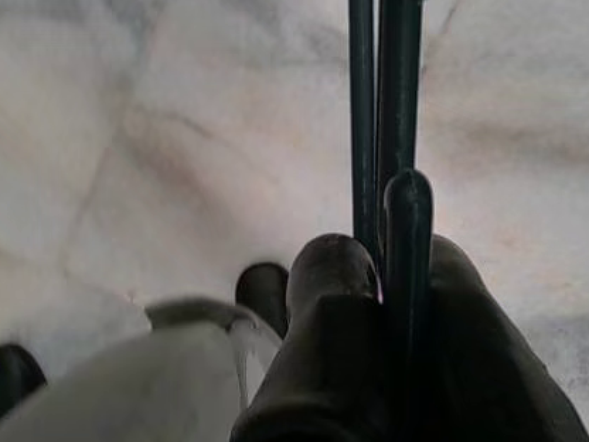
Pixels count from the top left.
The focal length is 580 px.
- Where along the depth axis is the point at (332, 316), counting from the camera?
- 6.9 centimetres.
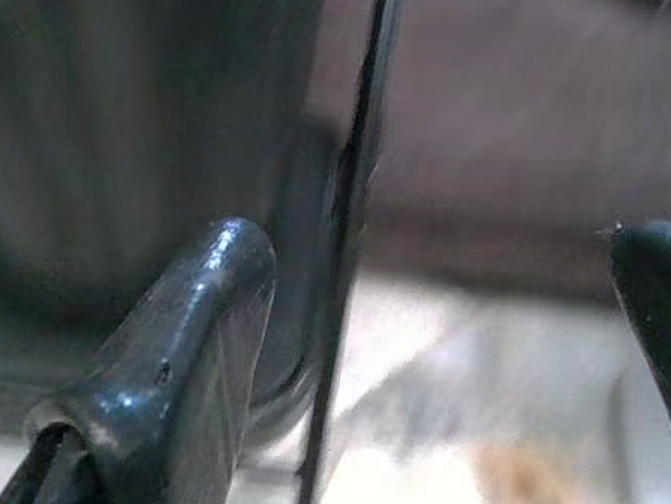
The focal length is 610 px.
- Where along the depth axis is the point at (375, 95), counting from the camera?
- 49.6 centimetres.
